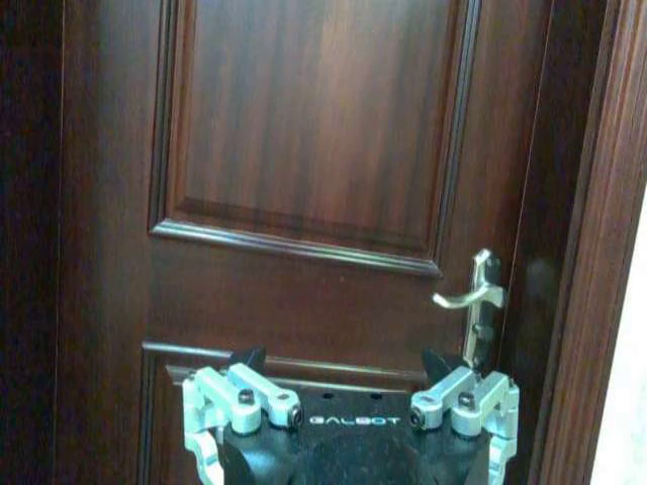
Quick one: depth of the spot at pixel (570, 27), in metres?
About 0.465 m
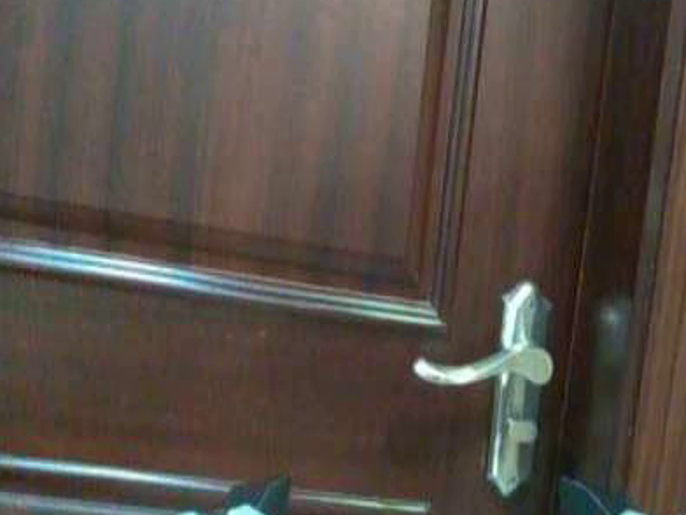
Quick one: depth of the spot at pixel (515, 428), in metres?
About 0.487 m
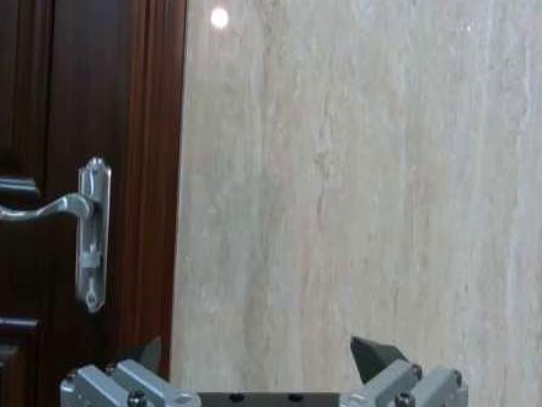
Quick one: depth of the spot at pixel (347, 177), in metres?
About 0.446 m
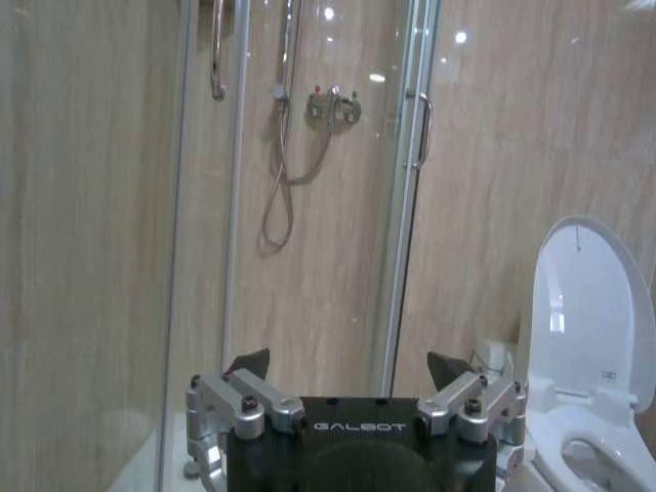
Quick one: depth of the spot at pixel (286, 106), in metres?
About 1.349 m
